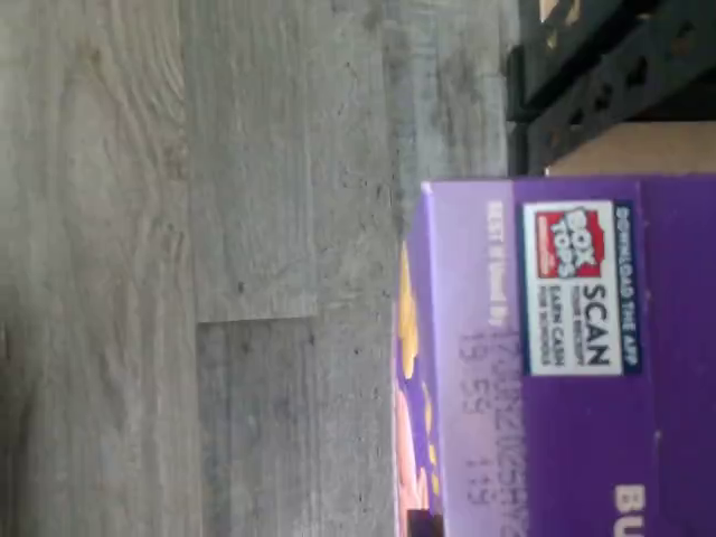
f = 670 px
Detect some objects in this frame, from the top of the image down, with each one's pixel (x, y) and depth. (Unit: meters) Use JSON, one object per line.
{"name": "black metal shelf", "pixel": [553, 53], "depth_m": 0.397}
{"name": "black metal shelf", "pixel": [663, 69], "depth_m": 0.263}

